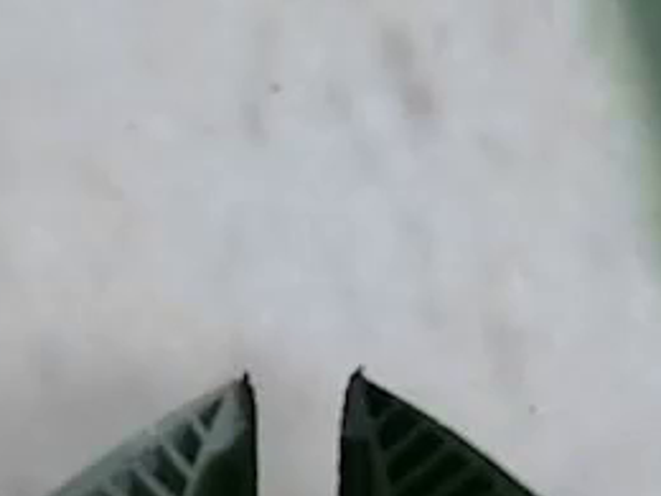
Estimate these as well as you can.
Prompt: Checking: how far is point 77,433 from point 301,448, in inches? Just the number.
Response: 1.4

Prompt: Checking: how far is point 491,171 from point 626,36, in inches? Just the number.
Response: 1.3

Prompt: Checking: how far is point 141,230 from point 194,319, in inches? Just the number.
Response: 0.7

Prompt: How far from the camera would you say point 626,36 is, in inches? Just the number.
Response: 7.4

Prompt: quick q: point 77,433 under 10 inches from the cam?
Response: Yes.

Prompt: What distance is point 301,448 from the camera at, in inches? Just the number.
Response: 7.1

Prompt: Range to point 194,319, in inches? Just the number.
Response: 7.3

